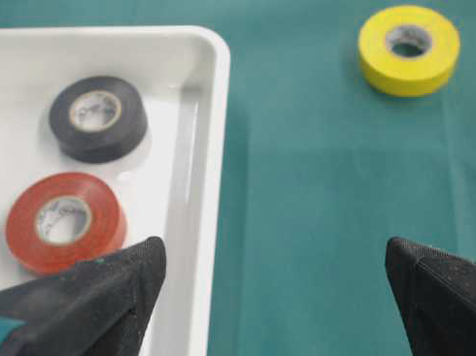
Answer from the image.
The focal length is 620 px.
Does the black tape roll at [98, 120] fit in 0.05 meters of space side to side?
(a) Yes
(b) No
b
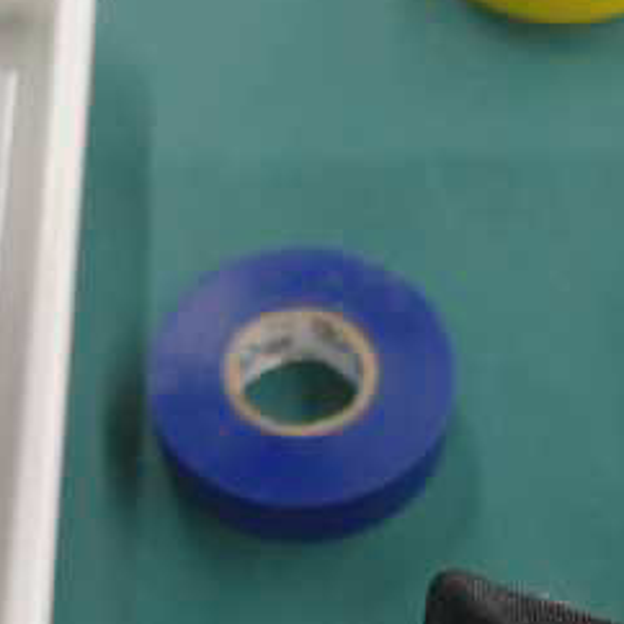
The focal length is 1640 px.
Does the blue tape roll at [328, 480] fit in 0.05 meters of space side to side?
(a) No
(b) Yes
a
